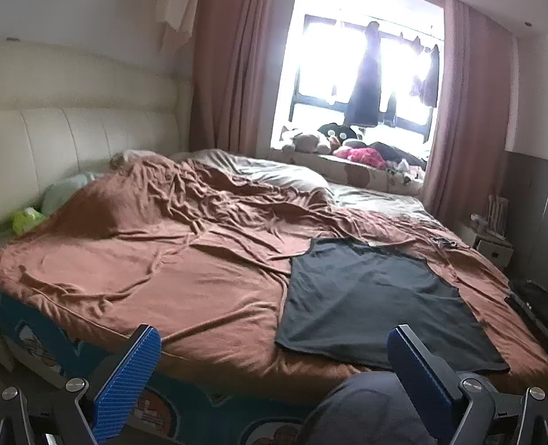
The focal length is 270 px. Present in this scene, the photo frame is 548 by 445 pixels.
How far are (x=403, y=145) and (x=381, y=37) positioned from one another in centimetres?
101.2

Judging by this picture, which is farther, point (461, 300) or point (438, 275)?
point (438, 275)

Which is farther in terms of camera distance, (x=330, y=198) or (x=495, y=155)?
(x=495, y=155)

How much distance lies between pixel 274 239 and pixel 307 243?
10.5cm

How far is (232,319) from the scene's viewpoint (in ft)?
1.396

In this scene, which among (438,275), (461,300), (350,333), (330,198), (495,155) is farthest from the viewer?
(495,155)

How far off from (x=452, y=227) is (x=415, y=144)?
101.0 centimetres

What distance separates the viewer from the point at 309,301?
1.672ft

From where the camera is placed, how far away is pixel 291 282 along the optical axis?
57.1cm

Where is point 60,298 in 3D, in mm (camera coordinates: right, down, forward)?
(-376, 124, 354)

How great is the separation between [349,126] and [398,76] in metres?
0.678

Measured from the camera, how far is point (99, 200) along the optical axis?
0.676 m

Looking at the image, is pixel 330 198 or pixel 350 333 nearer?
pixel 350 333

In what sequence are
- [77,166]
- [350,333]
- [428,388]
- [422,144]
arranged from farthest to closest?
[422,144] → [77,166] → [350,333] → [428,388]

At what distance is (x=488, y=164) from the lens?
158.4 centimetres

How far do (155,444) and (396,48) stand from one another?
2.855 m

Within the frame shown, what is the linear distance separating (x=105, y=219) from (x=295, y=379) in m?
0.648

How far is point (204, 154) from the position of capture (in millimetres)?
1434

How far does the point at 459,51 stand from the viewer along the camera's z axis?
4.442 ft

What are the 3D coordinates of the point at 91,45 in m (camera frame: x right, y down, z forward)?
(-0.781, -0.795, 0.795)

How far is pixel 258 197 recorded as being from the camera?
46.37 inches

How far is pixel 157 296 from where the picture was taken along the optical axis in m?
0.447

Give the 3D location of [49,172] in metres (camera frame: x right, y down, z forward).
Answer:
(-0.763, -0.193, 0.684)
